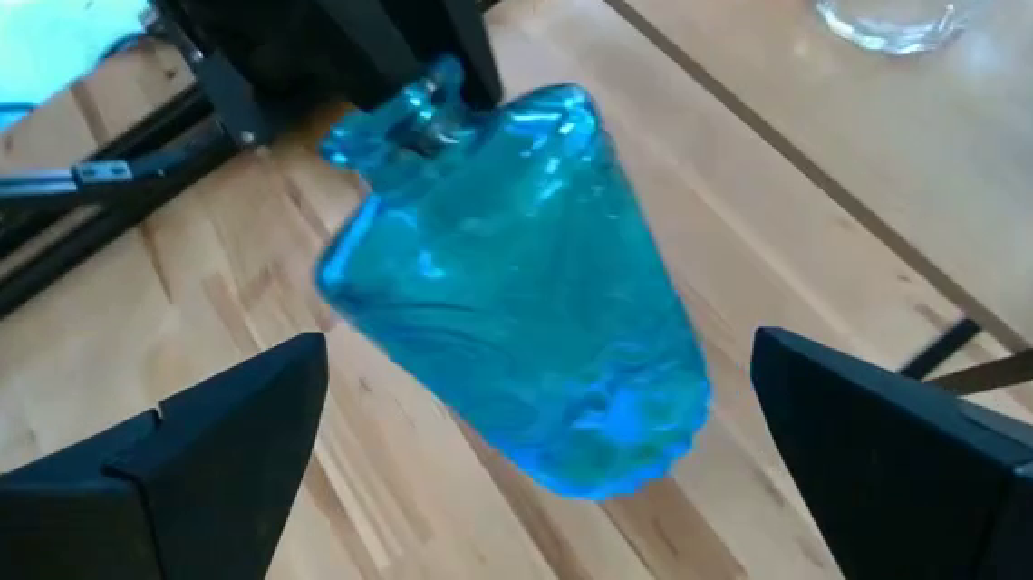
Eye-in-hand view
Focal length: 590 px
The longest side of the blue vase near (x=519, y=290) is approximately 9 cm.
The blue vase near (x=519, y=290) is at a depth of 10 cm.
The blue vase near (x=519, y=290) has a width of 6 cm.
